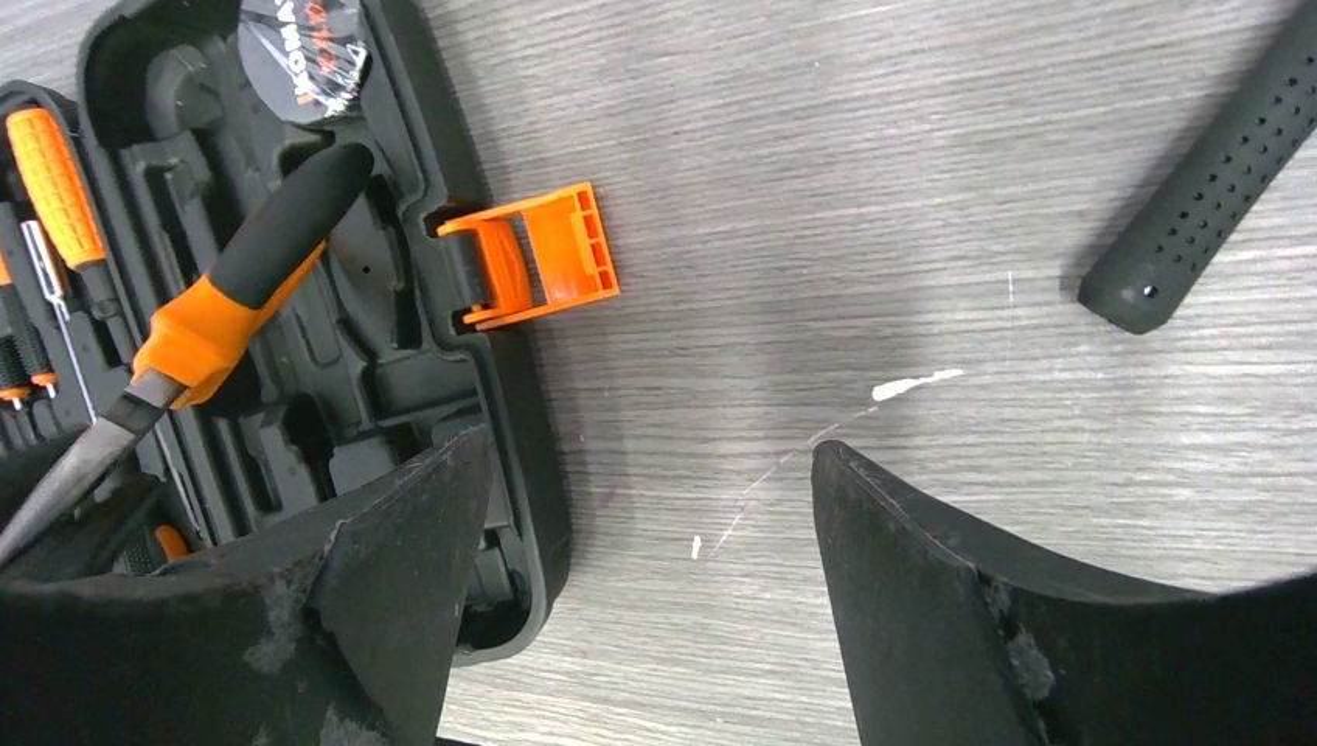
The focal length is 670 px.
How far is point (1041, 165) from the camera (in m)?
0.175
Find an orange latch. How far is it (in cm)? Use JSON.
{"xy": [559, 216], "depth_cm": 21.6}
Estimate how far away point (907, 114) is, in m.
0.183
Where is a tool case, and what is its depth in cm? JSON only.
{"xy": [385, 364], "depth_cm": 25.1}
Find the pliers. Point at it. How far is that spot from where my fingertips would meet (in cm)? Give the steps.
Where the fingertips would meet: at (648, 451), depth ≈ 14.9 cm
Pliers: at (207, 322), depth ≈ 17.2 cm
Forward = object depth − fingertip depth = 17.2 − 14.9 = 2.3 cm
Right of the fingertips ≈ -11.4 cm
Down from the fingertips ≈ -3.0 cm
Straight-line distance = √(forward² + right² + down²) = √(2.3² + (-11.4)² + (-3.0)²) = 12.0 cm
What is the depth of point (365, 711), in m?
0.089
